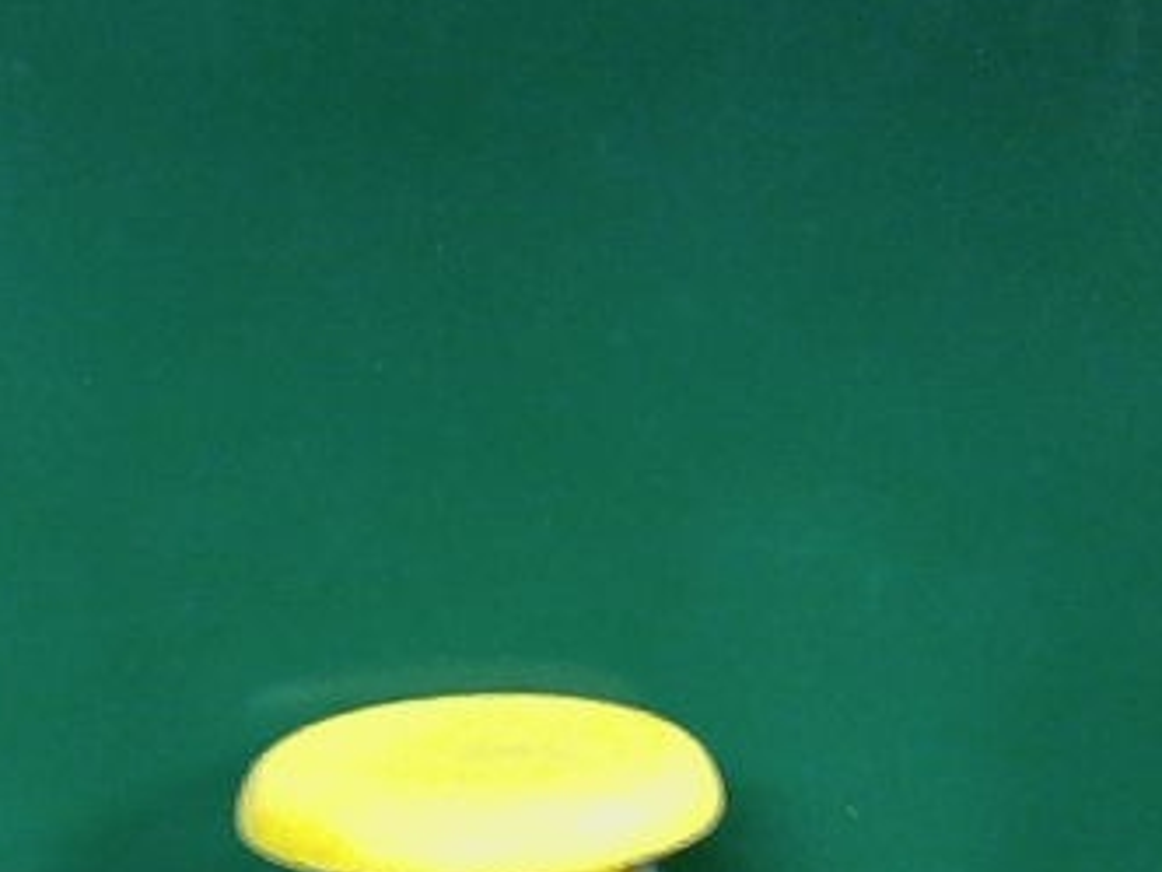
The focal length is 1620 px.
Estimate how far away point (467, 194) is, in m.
0.141
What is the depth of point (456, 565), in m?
0.143
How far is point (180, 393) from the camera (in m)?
0.140
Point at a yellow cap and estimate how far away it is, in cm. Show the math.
Position in the image: (467, 814)
Opposite edges: (239, 812), (719, 812)
Apparent span = 719 - 239 = 480 px
Real span ~ 3.9 cm
Distance from the camera = focal length * real span / apparent span = 1620 * 3.9 / 480 = 13.2 cm
